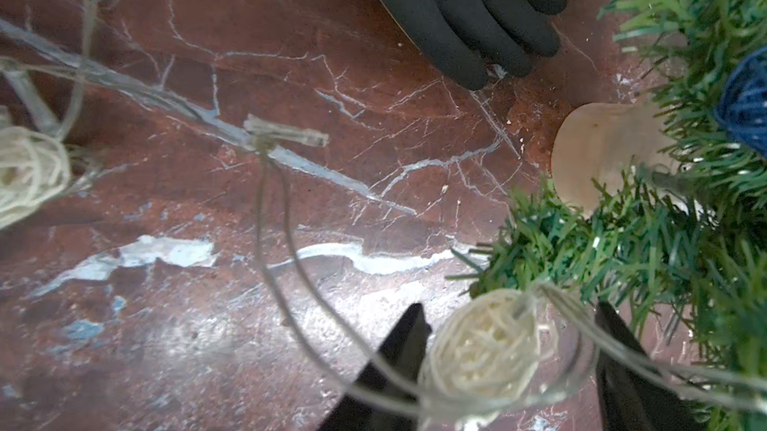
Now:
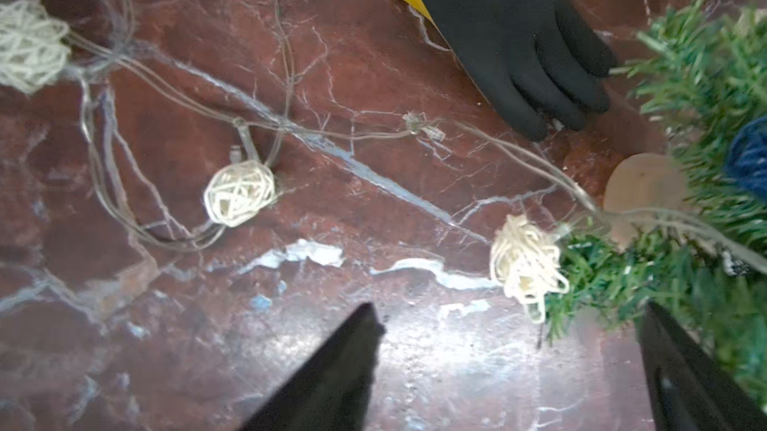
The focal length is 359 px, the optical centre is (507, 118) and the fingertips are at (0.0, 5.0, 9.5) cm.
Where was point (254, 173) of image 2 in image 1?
[17, 148]
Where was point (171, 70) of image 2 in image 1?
out of view
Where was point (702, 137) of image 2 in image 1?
[691, 69]
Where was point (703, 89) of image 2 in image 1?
[694, 5]
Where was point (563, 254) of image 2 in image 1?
[516, 230]
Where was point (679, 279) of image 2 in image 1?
[654, 248]
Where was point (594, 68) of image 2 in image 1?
[541, 3]
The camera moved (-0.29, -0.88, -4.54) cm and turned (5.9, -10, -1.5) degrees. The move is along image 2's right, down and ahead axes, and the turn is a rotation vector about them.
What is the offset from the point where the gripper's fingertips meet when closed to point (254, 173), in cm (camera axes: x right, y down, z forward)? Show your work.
In image 1: (17, 148)
Lens distortion: small
With the camera's turn undone = (17, 148) rotated by (-5.9, 10, 1.5) degrees = (158, 167)
Shift in x = 158 − 254 = -96 px
Pixels from centre = 158 − 507 = -349 px
Depth = (focal length × move right − pixels from centre × move ahead) / shift = (359 × (-0.29) − (-349) × (-4.54)) / (-96) = (-104.11 − 1584.46) / (-96) = -1688.57 / (-96) = 17.6 cm
Right of the camera ≈ -12.4 cm
Down from the camera ≈ 2.5 cm
From the fingertips = (right, down, depth) − fingertips = (-12.4, 2.5, 17.6) − (0.0, 5.0, 9.5) = (-12.4, -2.5, 8.1) cm
Between the fingers? no
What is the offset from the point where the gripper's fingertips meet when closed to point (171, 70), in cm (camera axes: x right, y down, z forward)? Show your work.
In image 1: out of view, so can't triangulate
Estimated depth ≈ 19.7 cm
Right of the camera = (x − centre x) × depth / focal length = (171 − 507) × 19.7 / 359 = -18.4 cm
Down from the camera = (y − centre y) × depth / focal length = (70 − 118) × 19.7 / 359 = -2.6 cm
From the fingertips = (right, down, depth) − fingertips = (-18.4, -2.6, 19.7) − (0.0, 5.0, 9.5) = (-18.4, -7.6, 10.2) cm
Between the fingers? no
